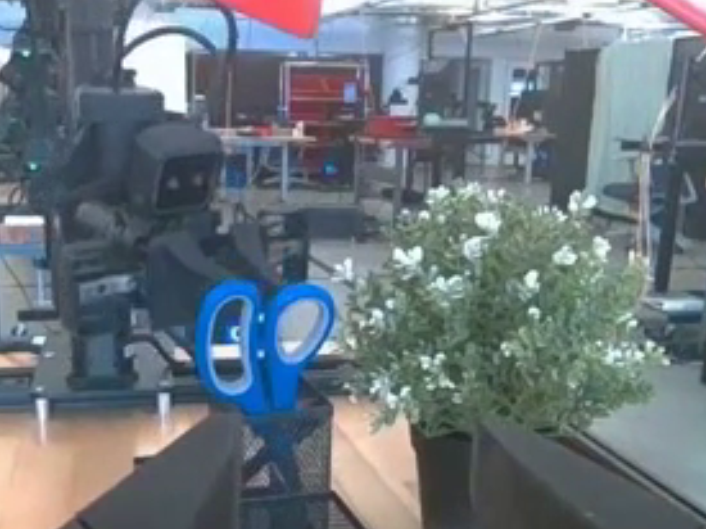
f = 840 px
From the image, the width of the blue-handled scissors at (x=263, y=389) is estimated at 7 centimetres.
